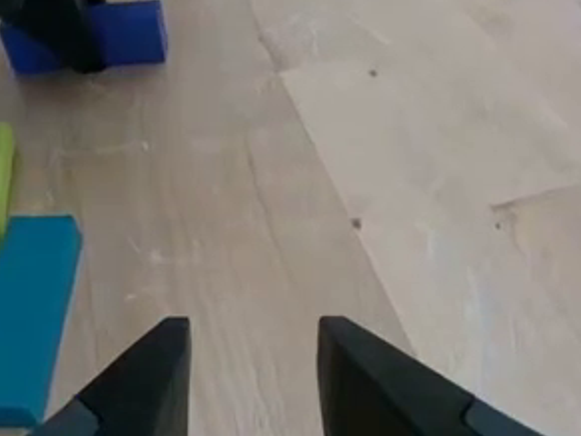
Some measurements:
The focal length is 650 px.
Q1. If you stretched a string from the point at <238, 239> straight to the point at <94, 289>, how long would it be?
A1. 5.3 centimetres

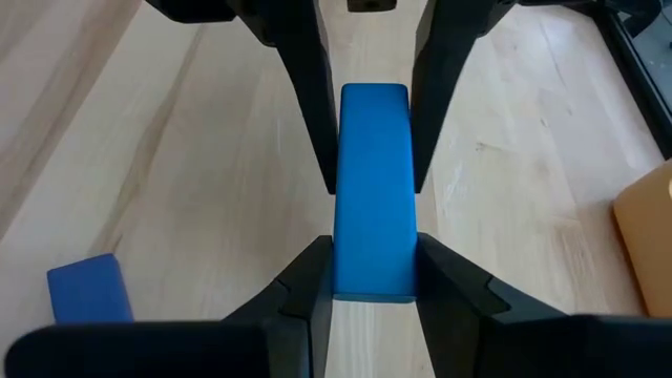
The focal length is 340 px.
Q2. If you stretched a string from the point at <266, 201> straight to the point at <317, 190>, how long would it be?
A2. 3.4 centimetres

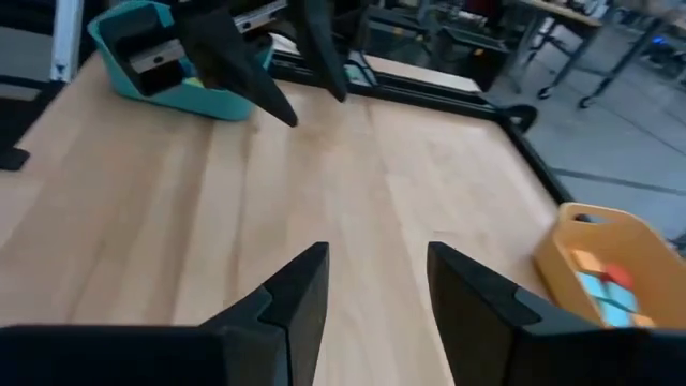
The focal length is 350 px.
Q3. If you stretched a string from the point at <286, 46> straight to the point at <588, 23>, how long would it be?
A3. 323.5 centimetres

